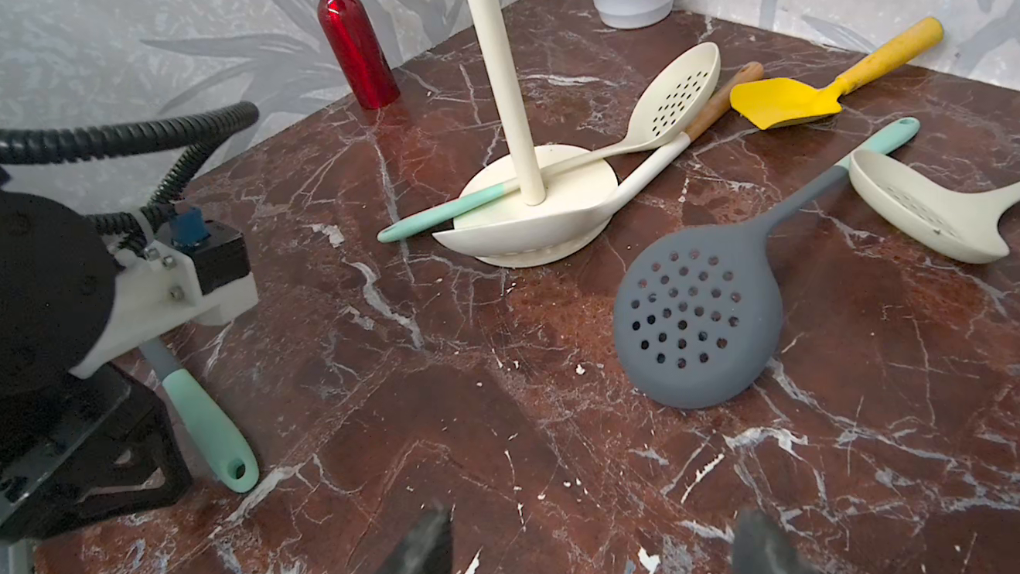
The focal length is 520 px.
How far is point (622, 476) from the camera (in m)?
0.278
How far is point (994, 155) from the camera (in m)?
0.393
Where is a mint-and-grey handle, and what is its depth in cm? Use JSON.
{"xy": [220, 442], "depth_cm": 31.5}
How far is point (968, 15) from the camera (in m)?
0.466
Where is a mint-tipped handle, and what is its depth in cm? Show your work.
Pixel: (458, 206)
Edge pixels: (377, 239), (508, 186)
Size in pixels = sqrt((508 - 377)^2 + (239 - 186)^2) = 141 px
Physical size: about 11.2 cm
Distance = focal length * physical size / size in pixels = 520 * 11.2 / 141 = 41.3 cm
